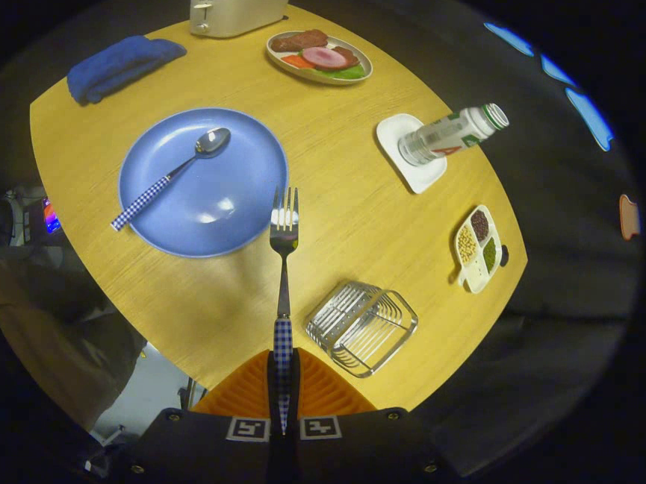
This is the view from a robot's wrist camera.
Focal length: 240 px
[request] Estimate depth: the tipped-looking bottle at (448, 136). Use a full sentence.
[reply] The distance between the lens and the tipped-looking bottle at (448, 136) is 10.7 in.
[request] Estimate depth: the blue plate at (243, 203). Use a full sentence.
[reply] The distance between the lens and the blue plate at (243, 203) is 11.0 in.
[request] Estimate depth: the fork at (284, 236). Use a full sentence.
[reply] The distance between the lens and the fork at (284, 236) is 6.8 in.
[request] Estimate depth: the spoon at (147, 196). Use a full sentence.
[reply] The distance between the lens and the spoon at (147, 196) is 8.6 in.
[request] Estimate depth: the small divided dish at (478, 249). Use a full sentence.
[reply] The distance between the lens and the small divided dish at (478, 249) is 16.1 in.
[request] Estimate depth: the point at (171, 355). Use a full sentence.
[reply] The distance between the lens and the point at (171, 355) is 9.5 in.
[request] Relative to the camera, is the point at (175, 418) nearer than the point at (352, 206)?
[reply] yes
